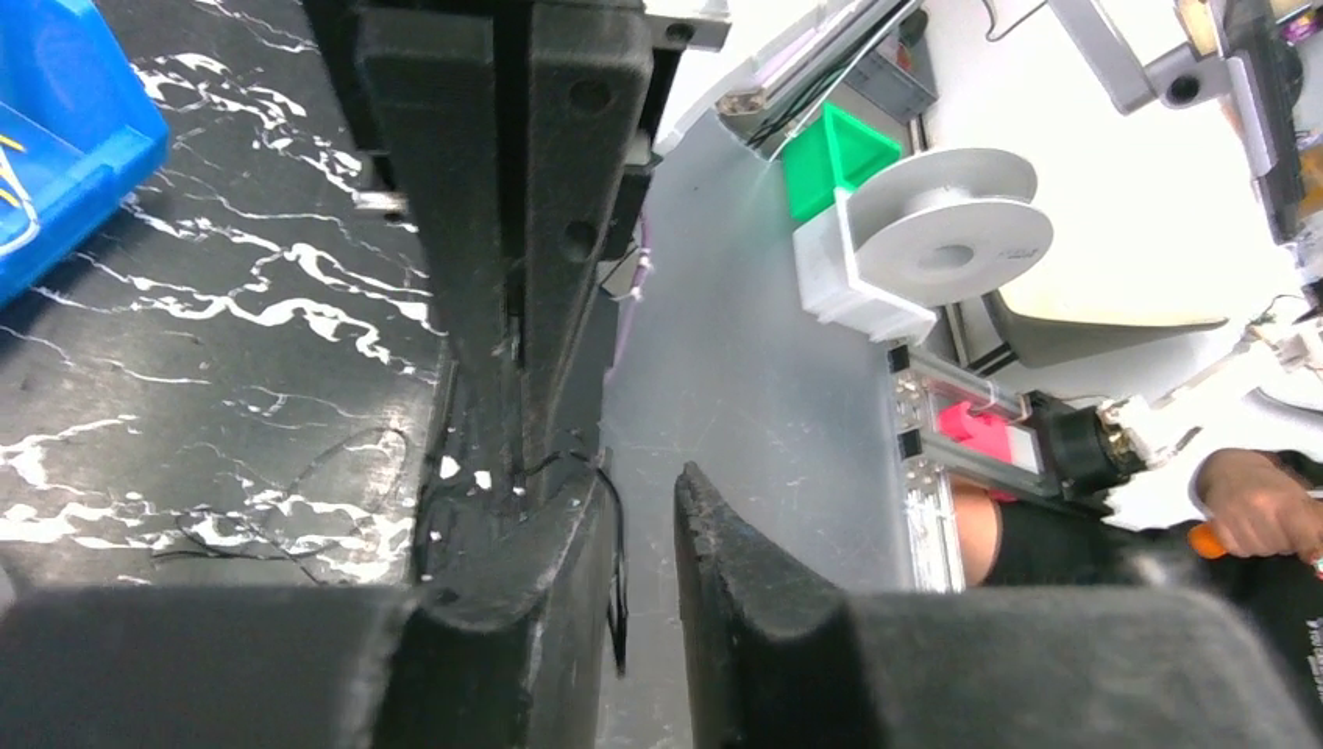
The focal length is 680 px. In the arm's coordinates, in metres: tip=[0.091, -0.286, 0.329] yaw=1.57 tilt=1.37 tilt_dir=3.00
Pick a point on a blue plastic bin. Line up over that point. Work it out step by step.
Blue plastic bin: pixel (85, 133)
Going straight down, the gripper lands at: (328, 608)
Offset right in the image ≈ -0.180 m
Offset up in the image ≈ 0.235 m
Image right, in the arm's axes = (cos(yaw), sin(yaw)) = (cos(1.57), sin(1.57)) = (0.001, 1.000)
Image up, in the arm's axes = (-sin(yaw), cos(yaw)) = (-1.000, 0.001)
Move = offset right × image right + offset up × image up = -0.180 × (0.001, 1.000) + 0.235 × (-1.000, 0.001) = (-0.235, -0.180) m
New position = tip + move = (0.091, -0.286) + (-0.235, -0.180) = (-0.144, -0.466) m
Distance to move = √((-0.235)² + (-0.180)²) = 0.296 m
Lined up to begin with (within 0.02 m)? 0.296 ≥ 0.02, so no
